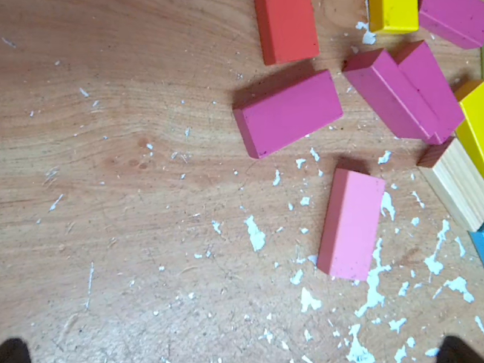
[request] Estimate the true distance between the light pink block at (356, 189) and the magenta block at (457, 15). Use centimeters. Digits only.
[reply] 13.2
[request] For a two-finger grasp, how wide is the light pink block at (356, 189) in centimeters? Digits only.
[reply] 3.2
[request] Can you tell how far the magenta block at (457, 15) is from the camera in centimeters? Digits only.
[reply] 27.1
